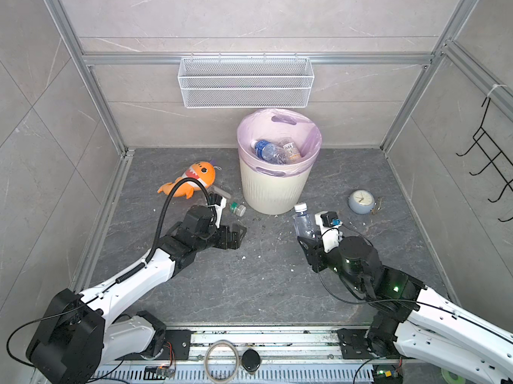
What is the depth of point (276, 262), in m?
0.907
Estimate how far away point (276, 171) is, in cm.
79.4
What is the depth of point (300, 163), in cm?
78.1
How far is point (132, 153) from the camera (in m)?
1.230
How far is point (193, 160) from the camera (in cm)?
119.1
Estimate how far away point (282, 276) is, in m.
0.872
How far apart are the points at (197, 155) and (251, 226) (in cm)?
41.2
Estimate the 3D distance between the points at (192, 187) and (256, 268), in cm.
37.1
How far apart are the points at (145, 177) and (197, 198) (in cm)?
24.4
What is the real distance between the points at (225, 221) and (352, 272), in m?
0.513
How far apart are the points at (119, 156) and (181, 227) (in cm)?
77.0
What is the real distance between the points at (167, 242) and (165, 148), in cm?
69.0
